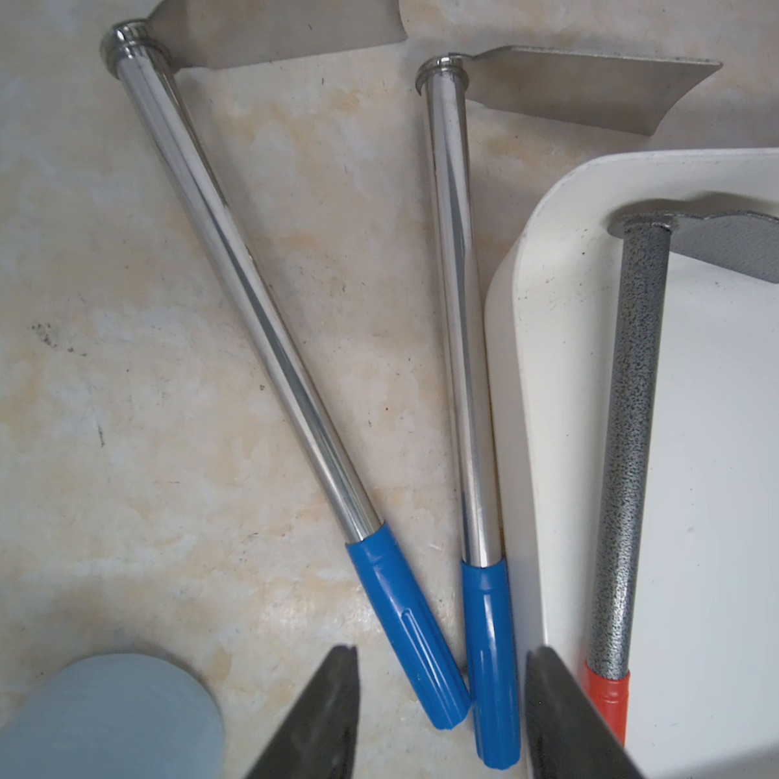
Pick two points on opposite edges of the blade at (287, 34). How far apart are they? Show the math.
Actual size ≈ 11.7 cm
Edge pixels: (155, 34), (405, 34)
Size in the image = 405 − 155 = 250 px
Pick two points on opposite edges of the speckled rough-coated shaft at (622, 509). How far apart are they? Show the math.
Actual size ≈ 22.0 cm
Edge pixels: (608, 678), (647, 222)
Size in the image = √((647 − 608)² + (678 − 222)²) = 458 px
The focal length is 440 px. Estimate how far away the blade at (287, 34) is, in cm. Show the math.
Distance from the camera = focal length × actual size / size in the image = 440 × 11.7 / 250 = 20.6 cm
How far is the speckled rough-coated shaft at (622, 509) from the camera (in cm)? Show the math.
Distance from the camera = focal length × actual size / size in the image = 440 × 22.0 / 458 = 21.1 cm
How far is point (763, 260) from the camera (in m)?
0.228
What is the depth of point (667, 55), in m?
0.254
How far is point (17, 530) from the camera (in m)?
0.218
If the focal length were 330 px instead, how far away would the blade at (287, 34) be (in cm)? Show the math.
Distance from the camera = focal length × actual size / size in the image = 330 × 11.7 / 250 = 15.4 cm
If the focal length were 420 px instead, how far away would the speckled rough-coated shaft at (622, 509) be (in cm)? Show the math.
Distance from the camera = focal length × actual size / size in the image = 420 × 22.0 / 458 = 20.2 cm
